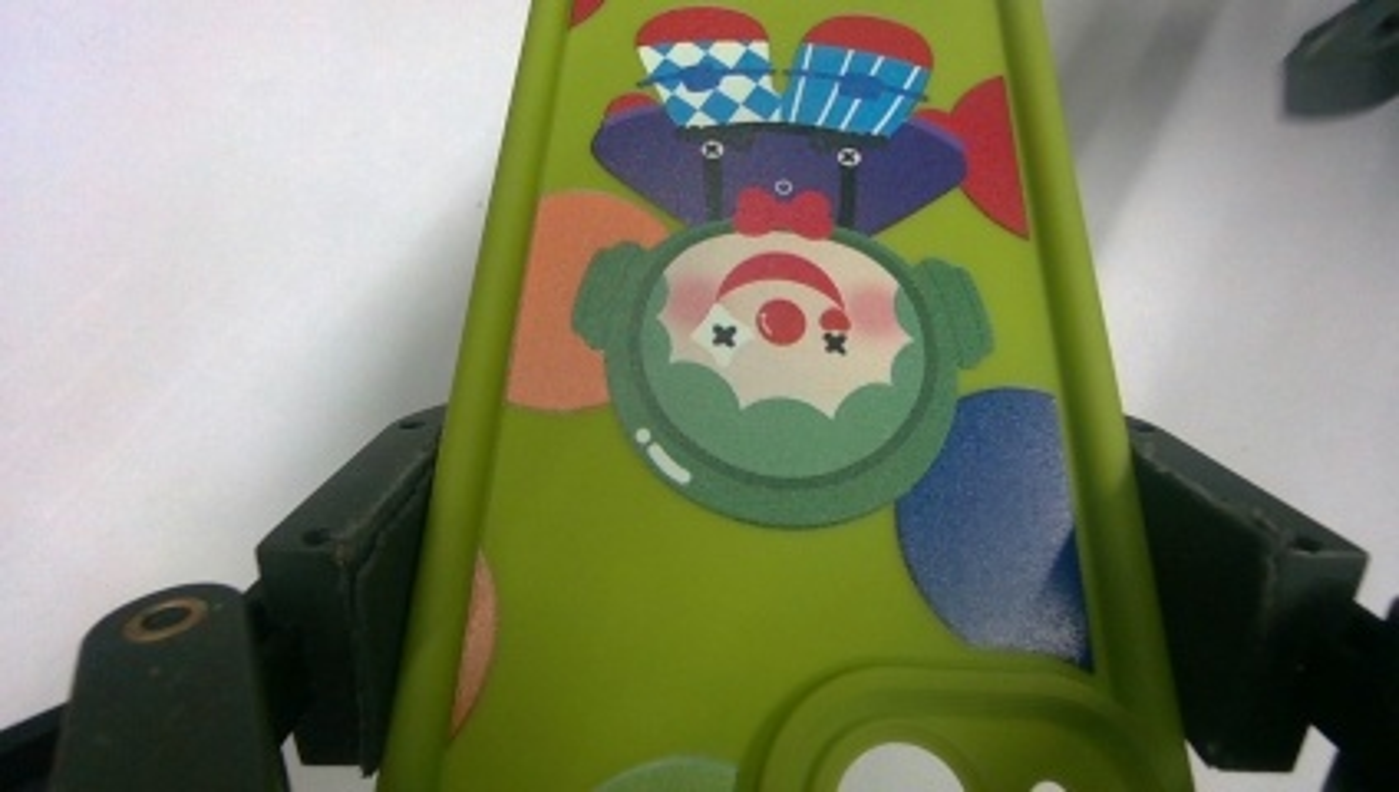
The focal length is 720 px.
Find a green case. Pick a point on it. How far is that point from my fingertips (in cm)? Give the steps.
Where the fingertips would meet: pixel (760, 443), depth: about 11.4 cm
Green case: pixel (783, 579), depth: about 6.7 cm
Ahead = object depth - fingertip depth = 6.7 - 11.4 = -4.7 cm
Right of the fingertips: about -0.2 cm
Down from the fingertips: about 1.0 cm
Total distance = sqrt(ahead^2 + right^2 + down^2) = sqrt((-4.7)^2 + (-0.2)^2 + 1.0^2) = 4.8 cm
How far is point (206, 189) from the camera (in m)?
0.182
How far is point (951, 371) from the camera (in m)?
0.075
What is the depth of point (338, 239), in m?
0.179
